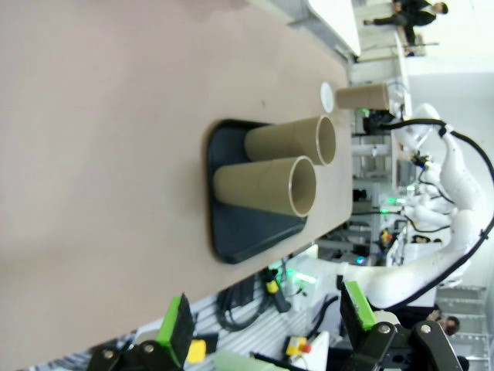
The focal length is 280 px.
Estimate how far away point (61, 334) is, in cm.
26.7
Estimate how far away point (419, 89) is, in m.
3.379
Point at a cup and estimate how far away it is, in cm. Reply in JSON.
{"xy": [275, 185], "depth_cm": 37.8}
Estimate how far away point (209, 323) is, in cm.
67.3
